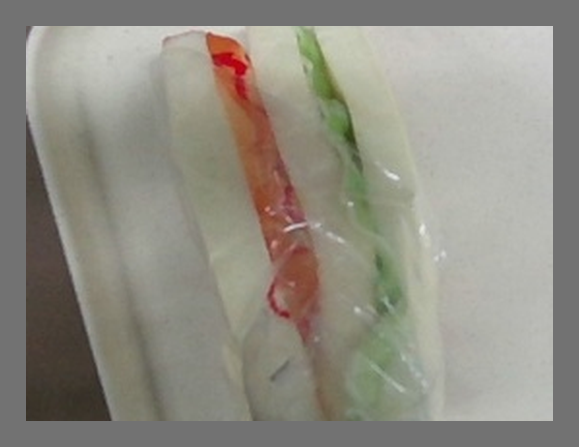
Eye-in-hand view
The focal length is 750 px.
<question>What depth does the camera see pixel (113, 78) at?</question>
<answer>Roughly 22.8 cm from the viewpoint.</answer>
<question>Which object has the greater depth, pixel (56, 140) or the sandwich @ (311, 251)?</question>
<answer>Probably pixel (56, 140).</answer>
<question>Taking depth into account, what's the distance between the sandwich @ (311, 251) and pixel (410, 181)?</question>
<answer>I get 2.4 cm.</answer>
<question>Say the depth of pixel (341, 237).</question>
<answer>Looks like 14.2 cm.</answer>
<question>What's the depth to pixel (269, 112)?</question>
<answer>I'd estimate 15.2 cm.</answer>
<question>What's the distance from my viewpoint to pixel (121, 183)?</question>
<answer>23.8 cm or so.</answer>
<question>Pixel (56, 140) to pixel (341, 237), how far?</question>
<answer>I get 12.3 cm.</answer>
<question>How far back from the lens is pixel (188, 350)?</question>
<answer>25.5 cm or so.</answer>
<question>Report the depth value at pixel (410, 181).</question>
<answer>14.6 cm.</answer>
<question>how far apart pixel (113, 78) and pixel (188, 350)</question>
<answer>It comes to 8.9 cm.</answer>
